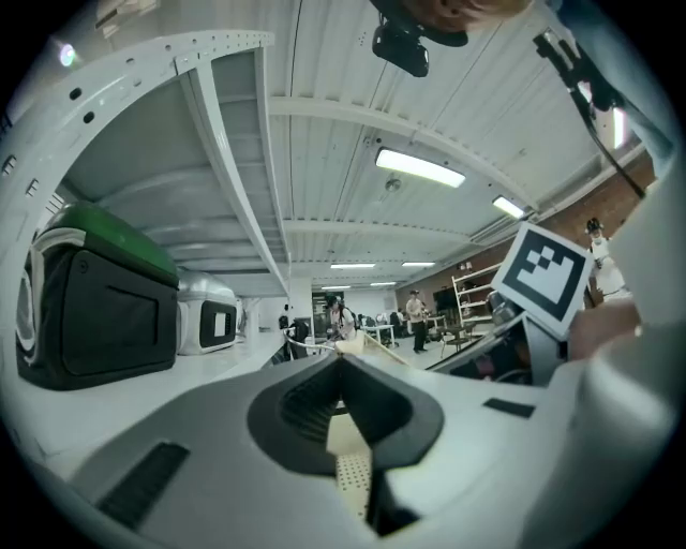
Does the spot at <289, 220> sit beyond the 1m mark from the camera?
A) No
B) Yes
B
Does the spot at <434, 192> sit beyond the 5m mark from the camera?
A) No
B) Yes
A
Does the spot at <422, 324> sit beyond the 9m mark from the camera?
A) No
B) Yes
A
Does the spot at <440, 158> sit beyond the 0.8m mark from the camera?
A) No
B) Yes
B
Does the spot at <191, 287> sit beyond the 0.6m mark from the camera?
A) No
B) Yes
A
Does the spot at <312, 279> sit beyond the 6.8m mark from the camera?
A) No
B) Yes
A
